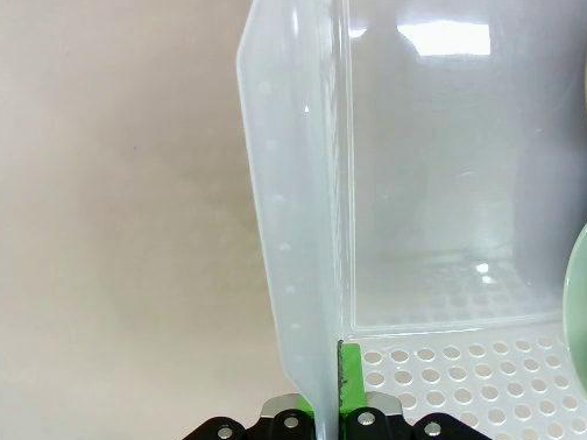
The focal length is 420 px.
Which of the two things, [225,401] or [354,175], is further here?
[225,401]

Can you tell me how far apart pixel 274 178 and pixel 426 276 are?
0.130m

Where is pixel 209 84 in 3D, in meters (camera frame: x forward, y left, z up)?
(0.155, 0.033, 0.052)

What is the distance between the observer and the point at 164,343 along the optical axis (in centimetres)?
22.6

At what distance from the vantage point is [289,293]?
0.281ft

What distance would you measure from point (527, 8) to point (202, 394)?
0.265 meters

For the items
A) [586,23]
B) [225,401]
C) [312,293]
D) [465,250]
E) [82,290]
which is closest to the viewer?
[312,293]

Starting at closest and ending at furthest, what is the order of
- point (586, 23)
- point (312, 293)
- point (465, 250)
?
point (312, 293) < point (586, 23) < point (465, 250)

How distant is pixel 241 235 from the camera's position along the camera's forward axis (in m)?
0.186

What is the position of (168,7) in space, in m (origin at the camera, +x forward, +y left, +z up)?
(0.142, 0.048, 0.081)

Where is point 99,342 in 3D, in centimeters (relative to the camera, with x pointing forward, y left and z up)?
(23.4, 12.1, -7.4)

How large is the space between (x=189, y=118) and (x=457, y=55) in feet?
0.349

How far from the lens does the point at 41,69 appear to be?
0.516 feet

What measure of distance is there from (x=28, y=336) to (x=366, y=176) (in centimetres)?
24.8

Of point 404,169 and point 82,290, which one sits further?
point 82,290

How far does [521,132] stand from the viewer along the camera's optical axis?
14.8cm

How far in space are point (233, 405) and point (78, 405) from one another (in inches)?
5.38

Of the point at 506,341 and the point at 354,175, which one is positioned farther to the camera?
the point at 506,341

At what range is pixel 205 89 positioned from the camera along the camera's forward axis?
0.156m

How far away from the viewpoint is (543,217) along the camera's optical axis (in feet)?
0.540

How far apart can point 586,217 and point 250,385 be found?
20.2 centimetres

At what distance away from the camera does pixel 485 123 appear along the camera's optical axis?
14.9 centimetres

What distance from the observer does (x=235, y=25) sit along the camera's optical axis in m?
0.143
